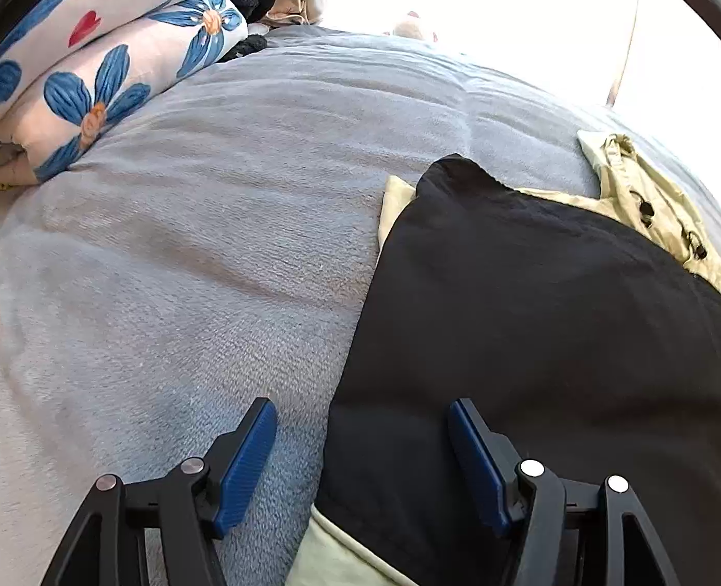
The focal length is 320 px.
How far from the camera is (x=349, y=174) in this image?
0.22m

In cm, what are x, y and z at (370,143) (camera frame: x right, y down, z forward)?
(0.9, -13.0, 25.4)

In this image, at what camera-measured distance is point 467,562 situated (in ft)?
0.23

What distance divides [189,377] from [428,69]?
570 millimetres

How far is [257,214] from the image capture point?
0.18 metres

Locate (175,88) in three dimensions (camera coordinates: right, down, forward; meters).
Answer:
(-0.320, -0.372, 0.403)

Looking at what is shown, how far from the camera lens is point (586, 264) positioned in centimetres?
15.7

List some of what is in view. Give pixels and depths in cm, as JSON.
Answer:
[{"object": "grey bed cover", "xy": [195, 263], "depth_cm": 15.5}]

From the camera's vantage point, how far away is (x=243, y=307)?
0.14 metres

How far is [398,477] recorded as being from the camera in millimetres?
88

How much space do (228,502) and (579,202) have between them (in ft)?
0.98

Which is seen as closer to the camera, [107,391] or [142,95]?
[107,391]

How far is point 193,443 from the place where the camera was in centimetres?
9.6

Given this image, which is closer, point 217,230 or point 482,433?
point 482,433

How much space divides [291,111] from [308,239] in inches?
8.18

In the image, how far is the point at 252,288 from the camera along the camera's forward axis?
14.7 centimetres

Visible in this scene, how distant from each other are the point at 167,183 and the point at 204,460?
22.2 centimetres
